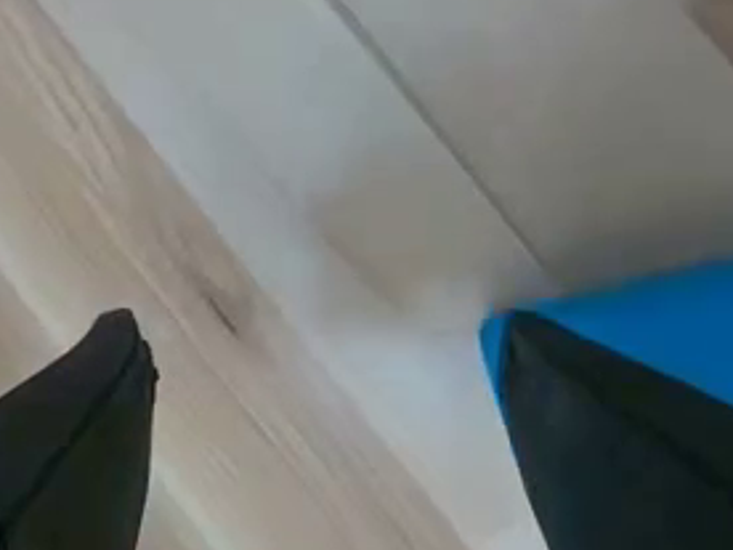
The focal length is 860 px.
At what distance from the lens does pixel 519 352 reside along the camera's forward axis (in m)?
0.104

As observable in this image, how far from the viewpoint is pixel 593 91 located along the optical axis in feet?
0.487

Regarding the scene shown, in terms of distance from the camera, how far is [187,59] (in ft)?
0.518

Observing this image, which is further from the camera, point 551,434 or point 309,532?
point 309,532

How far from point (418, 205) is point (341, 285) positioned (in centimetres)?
2.1

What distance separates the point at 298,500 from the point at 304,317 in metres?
0.037

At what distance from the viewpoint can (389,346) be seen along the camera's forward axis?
0.535ft

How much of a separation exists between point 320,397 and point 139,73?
7.1 centimetres

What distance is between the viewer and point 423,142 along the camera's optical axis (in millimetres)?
154

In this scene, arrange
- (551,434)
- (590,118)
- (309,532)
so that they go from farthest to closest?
(309,532) > (590,118) > (551,434)

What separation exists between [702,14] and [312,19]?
64mm

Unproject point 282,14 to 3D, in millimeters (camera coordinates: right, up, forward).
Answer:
(-15, 47, 153)

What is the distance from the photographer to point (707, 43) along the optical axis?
14.4cm

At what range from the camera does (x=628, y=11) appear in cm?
14.5

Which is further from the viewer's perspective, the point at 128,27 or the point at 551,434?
the point at 128,27

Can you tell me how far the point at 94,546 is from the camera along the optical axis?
3.05 inches

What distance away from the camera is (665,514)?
7.7 cm

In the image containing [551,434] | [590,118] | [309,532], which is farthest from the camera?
[309,532]

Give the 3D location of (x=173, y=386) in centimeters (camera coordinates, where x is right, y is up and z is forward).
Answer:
(-3.9, -2.2, 17.2)

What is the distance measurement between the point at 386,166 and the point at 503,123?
2.1 centimetres

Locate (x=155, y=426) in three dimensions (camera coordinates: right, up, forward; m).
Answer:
(-0.043, -0.031, 0.174)

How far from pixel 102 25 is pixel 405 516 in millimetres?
111
